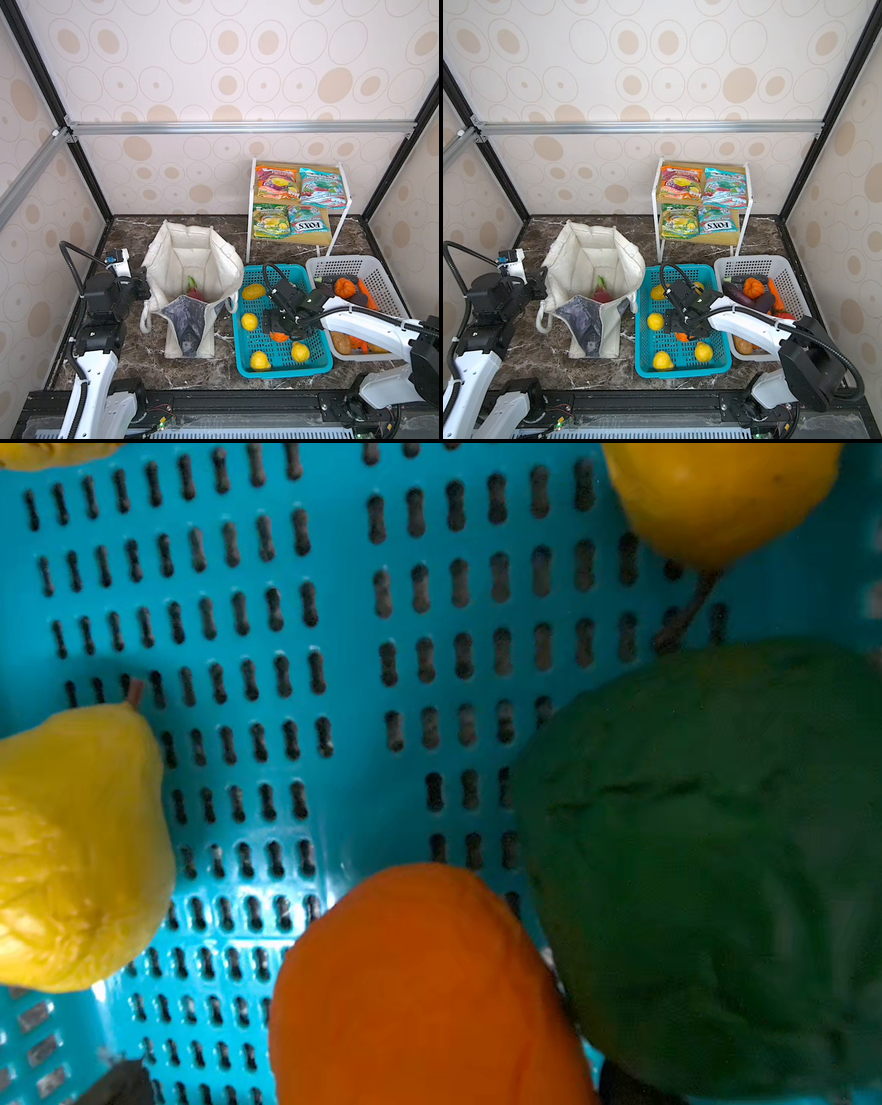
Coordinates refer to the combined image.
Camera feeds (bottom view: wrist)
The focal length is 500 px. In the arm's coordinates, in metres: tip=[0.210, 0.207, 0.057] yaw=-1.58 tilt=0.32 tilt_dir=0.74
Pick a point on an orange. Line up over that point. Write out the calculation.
Orange: pixel (429, 1052)
Where the gripper would land: (372, 1083)
Gap right in the picture ≈ 0.012 m
Gap up in the picture ≈ 0.016 m
Picture right, in the arm's axes = (cos(yaw), sin(yaw)) = (cos(-1.58), sin(-1.58)) = (-0.009, -1.000)
Picture up, in the arm's axes = (-sin(yaw), cos(yaw)) = (1.000, -0.009)
Move = gap right × picture right + gap up × picture up = 0.012 × (-0.009, -1.000) + 0.016 × (1.000, -0.009) = (0.016, -0.012) m
Target = tip + move = (0.210, 0.207) + (0.016, -0.012) = (0.226, 0.195) m
Distance to move = √(0.016² + (-0.012)²) = 0.02000 m
Lined up before moving (within 0.02 m)? 0.02000 ≥ 0.02, so no
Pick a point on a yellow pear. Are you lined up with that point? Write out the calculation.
Yellow pear: pixel (35, 850)
Where the gripper would land: (372, 1083)
Gap right in the picture ≈ -0.066 m
Gap up in the picture ≈ 0.039 m
Picture right, in the arm's axes = (cos(yaw), sin(yaw)) = (cos(-1.58), sin(-1.58)) = (-0.009, -1.000)
Picture up, in the arm's axes = (-sin(yaw), cos(yaw)) = (1.000, -0.009)
Move = gap right × picture right + gap up × picture up = -0.066 × (-0.009, -1.000) + 0.039 × (1.000, -0.009) = (0.040, 0.066) m
Target = tip + move = (0.210, 0.207) + (0.040, 0.066) = (0.250, 0.273) m
Distance to move = √(0.040² + 0.066²) = 0.077 m
Lined up (within 0.02 m)? 0.077 ≥ 0.02, so no
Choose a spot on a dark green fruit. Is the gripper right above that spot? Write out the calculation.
Dark green fruit: pixel (763, 867)
Where the gripper would land: (372, 1083)
Gap right in the picture ≈ 0.051 m
Gap up in the picture ≈ 0.050 m
Picture right, in the arm's axes = (cos(yaw), sin(yaw)) = (cos(-1.58), sin(-1.58)) = (-0.009, -1.000)
Picture up, in the arm's axes = (-sin(yaw), cos(yaw)) = (1.000, -0.009)
Move = gap right × picture right + gap up × picture up = 0.051 × (-0.009, -1.000) + 0.050 × (1.000, -0.009) = (0.050, -0.051) m
Target = tip + move = (0.210, 0.207) + (0.050, -0.051) = (0.260, 0.156) m
Distance to move = √(0.050² + (-0.051)²) = 0.071 m
Lined up (within 0.02 m)? 0.071 ≥ 0.02, so no
